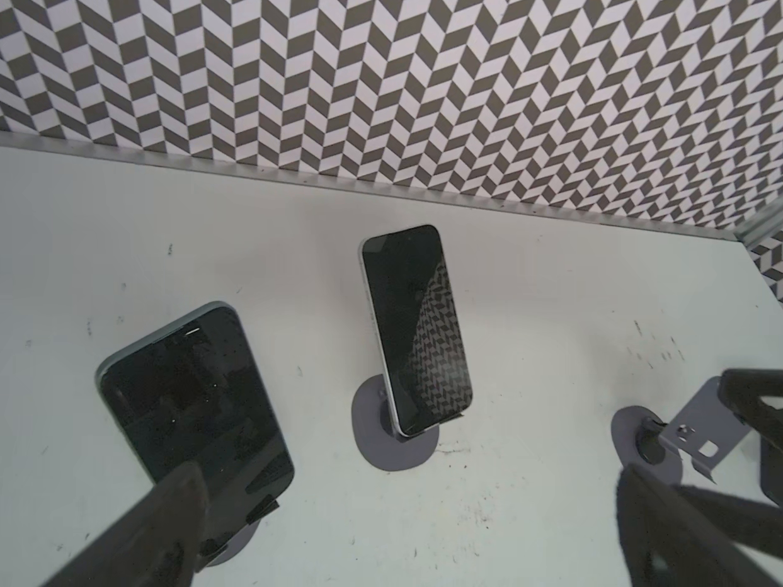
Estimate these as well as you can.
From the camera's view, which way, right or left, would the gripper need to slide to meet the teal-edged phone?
Left
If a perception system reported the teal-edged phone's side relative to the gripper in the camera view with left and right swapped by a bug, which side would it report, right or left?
Right
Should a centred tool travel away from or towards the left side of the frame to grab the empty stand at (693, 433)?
Away from
